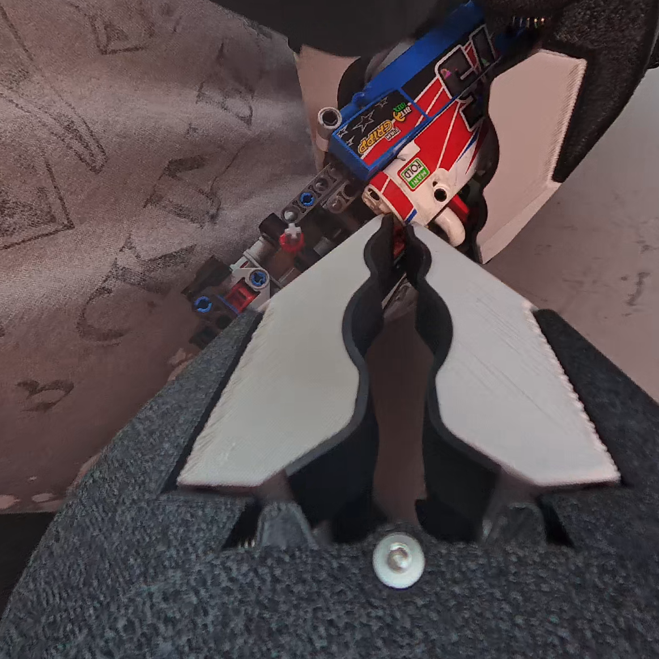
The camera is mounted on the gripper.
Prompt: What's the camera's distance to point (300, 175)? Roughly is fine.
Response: 26 centimeters

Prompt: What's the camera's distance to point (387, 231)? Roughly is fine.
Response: 12 centimeters

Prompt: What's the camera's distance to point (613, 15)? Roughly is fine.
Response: 9 centimeters

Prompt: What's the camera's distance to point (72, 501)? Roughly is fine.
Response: 7 centimeters

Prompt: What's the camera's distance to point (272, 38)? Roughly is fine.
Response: 24 centimeters

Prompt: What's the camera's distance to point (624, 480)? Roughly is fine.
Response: 6 centimeters

